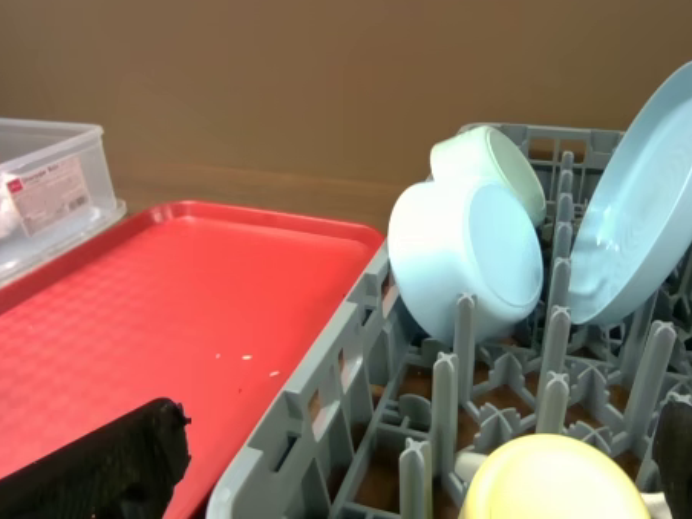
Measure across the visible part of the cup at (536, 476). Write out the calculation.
Physical size: about 5.1 cm
Opposite edges: (473, 476), (628, 476)
Apparent size = 628 - 473 = 155 px
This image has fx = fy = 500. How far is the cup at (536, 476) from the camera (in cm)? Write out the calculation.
Distance = focal length * physical size / apparent size = 500 * 5.1 / 155 = 16.5 cm
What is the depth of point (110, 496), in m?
0.074
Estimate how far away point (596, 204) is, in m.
0.424
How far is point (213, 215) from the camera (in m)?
0.566
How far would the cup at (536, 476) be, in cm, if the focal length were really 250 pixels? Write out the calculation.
Distance = focal length * physical size / apparent size = 250 * 5.1 / 155 = 8.2 cm
